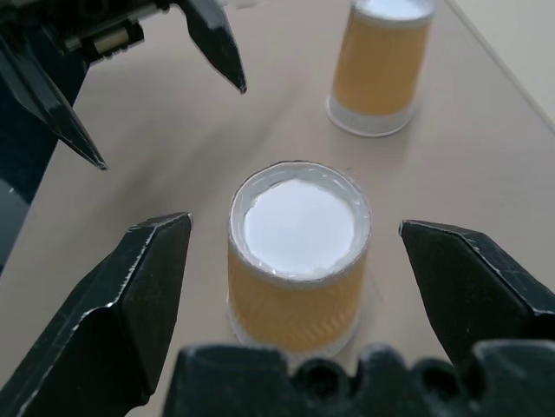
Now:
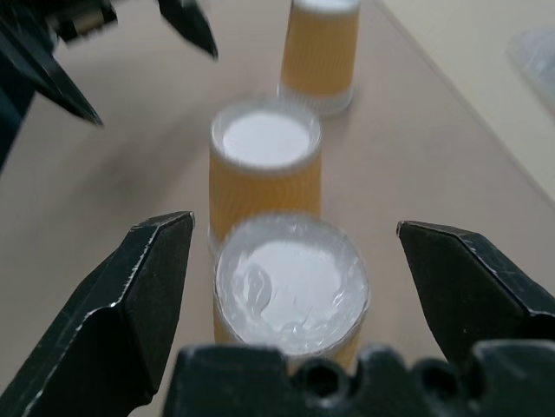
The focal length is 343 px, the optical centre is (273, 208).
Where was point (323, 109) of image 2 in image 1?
[378, 129]
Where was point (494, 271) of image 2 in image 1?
on the gripper
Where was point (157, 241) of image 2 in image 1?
on the gripper
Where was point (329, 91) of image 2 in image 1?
[387, 110]
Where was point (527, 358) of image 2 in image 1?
on the gripper
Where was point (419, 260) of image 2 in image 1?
on the gripper
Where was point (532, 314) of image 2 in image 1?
on the gripper
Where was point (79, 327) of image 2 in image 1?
on the gripper
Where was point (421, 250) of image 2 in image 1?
on the gripper
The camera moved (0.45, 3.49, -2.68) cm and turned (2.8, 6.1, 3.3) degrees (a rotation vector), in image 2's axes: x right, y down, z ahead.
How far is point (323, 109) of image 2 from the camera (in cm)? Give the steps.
Match in image 1: (378, 129)
Lens distortion: small
Without the rotation = (378, 129) rotated by (-2.8, -6.1, -3.3) degrees = (334, 144)
Disparity in y = 144 − 109 = 35 px
Pixels from centre = 144 − 208 = -64 px
Depth = (focal length × move down − pixels from centre × move ahead) / disparity = (343 × 3.49 − (-64) × (-2.68)) / 35 = (1197.07 − 171.52) / 35 = 1025.55 / 35 = 29.3 cm
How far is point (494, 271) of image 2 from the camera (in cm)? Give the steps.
Match in image 1: it moves with the camera, so can't triangulate
Estimated depth ≈ 6.5 cm
